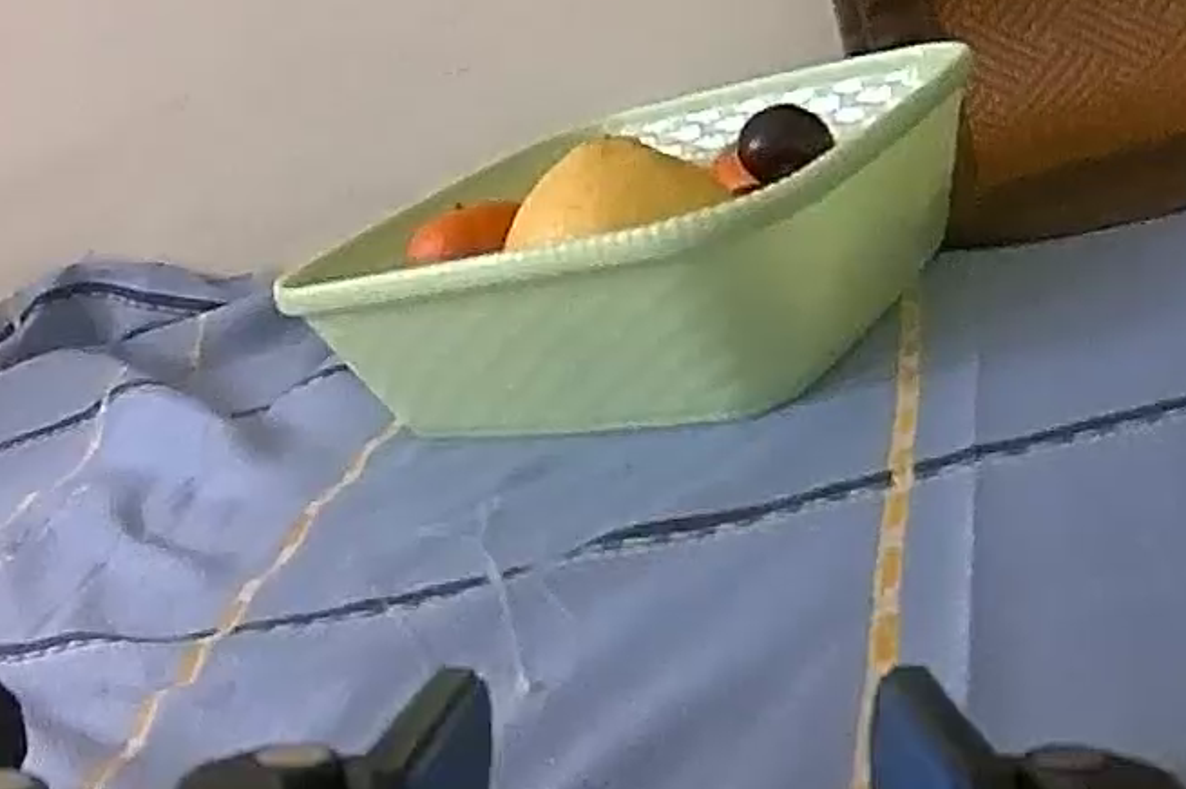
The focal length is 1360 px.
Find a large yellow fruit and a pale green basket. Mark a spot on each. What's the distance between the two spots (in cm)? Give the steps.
Large yellow fruit: at (611, 185), depth ≈ 32.4 cm
Pale green basket: at (701, 317), depth ≈ 30.2 cm
Difference in the image plane ≈ 3.9 cm
Depth difference = 32.4 - 30.2 = 2.2 cm
Distance = √(difference in the image plane² + depth difference²) = √(3.9² + 2.2²) = 4.5 cm
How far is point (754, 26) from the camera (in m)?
0.509
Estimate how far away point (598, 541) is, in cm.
28.0
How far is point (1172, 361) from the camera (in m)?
0.276
